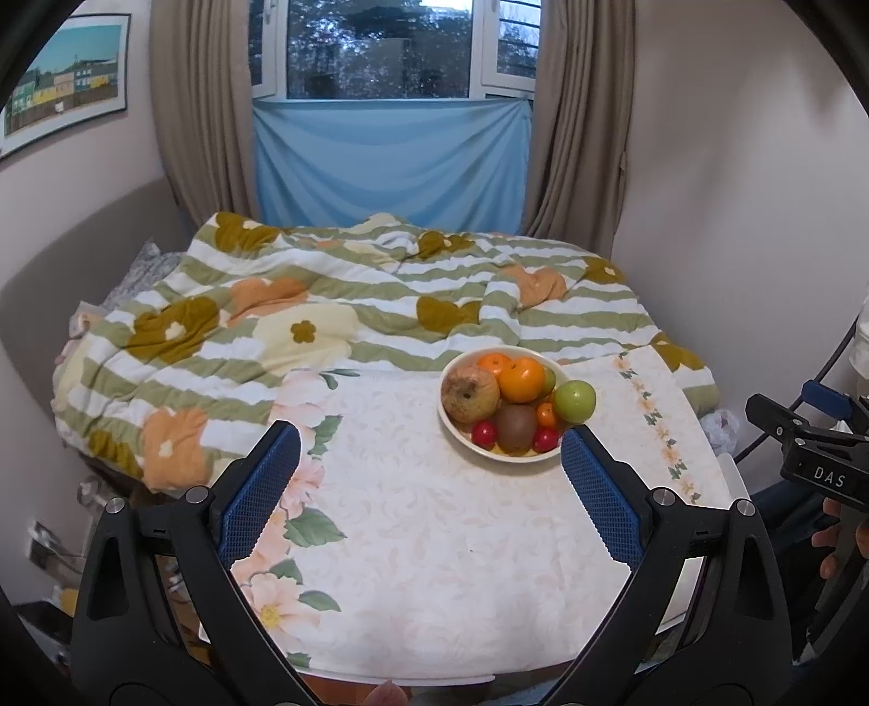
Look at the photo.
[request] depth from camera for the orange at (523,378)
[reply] That's 15.0 in.
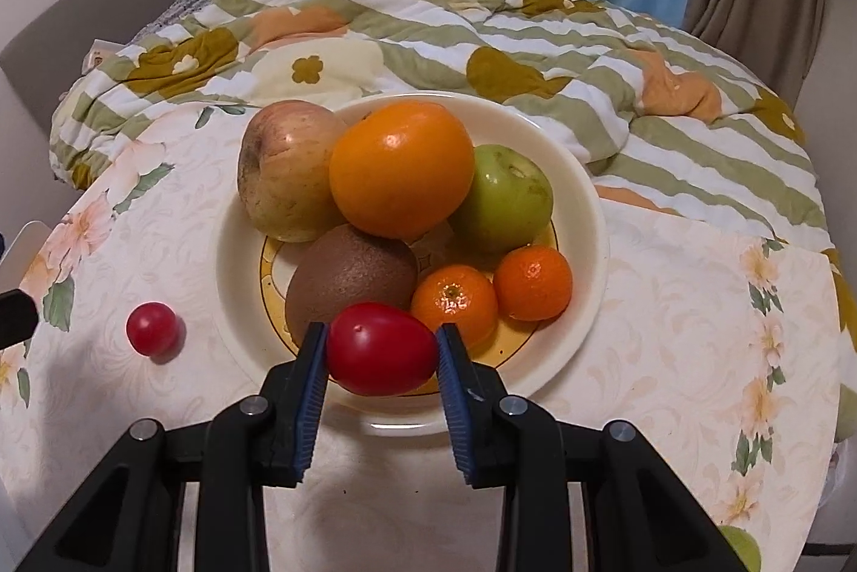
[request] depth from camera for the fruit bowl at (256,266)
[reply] That's 7.8 in.
